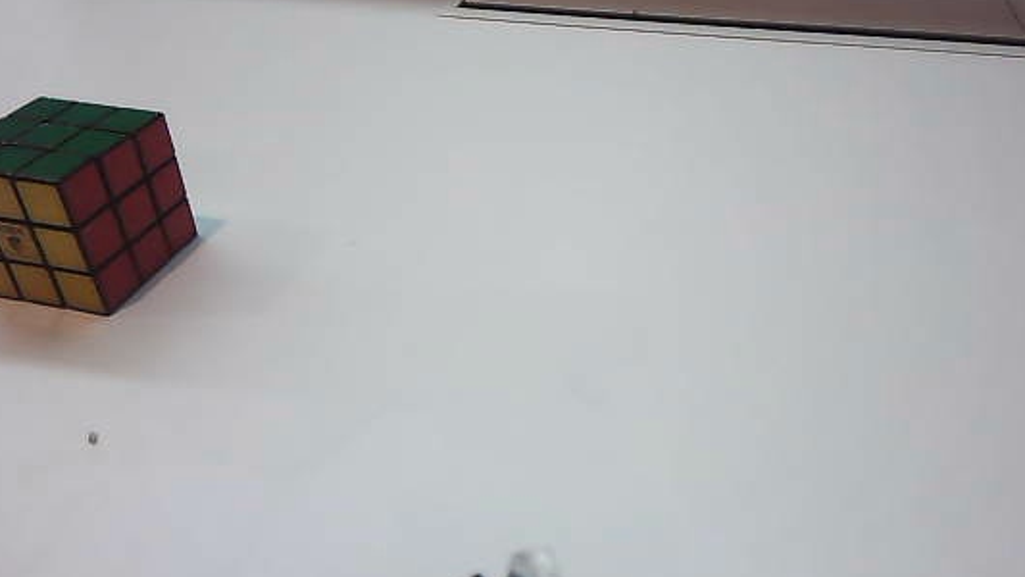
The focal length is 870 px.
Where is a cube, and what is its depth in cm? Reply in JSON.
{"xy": [74, 210], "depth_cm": 30.5}
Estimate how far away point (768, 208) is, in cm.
39.5
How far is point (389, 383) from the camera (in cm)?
30.0
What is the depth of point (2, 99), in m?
0.479
